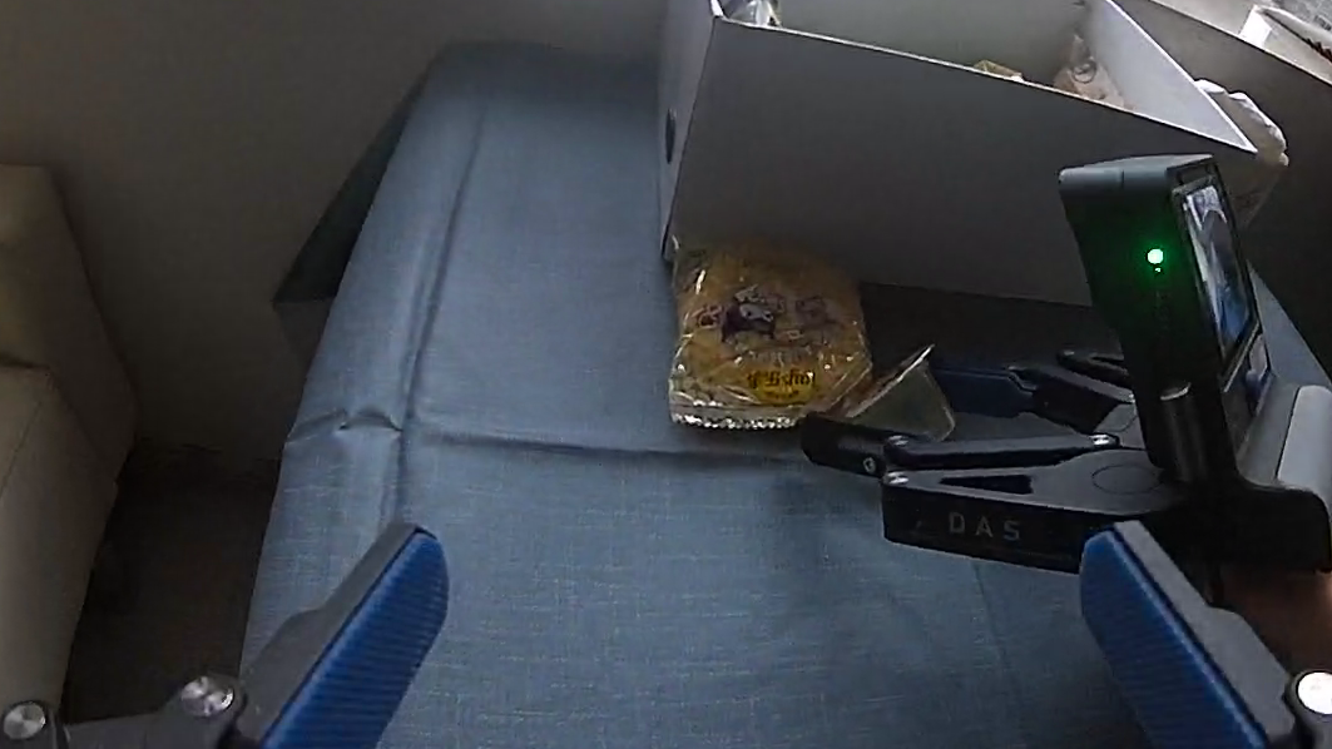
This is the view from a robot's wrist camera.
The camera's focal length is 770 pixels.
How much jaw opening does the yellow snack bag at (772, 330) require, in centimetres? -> 7.4
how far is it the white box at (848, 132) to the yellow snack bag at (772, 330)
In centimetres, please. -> 8.6
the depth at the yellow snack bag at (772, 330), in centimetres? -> 30.3
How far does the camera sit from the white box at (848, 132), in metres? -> 0.305
